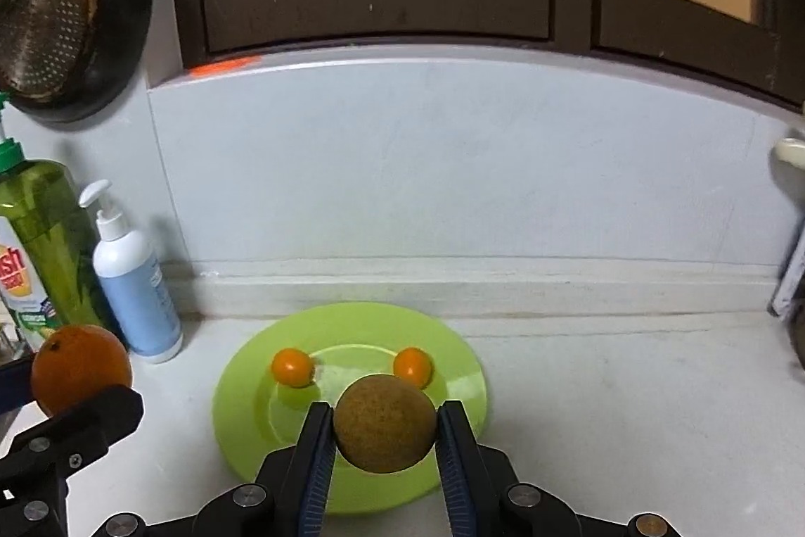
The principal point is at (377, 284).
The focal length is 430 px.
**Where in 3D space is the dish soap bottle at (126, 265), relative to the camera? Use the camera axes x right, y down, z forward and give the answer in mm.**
(-222, -27, 325)

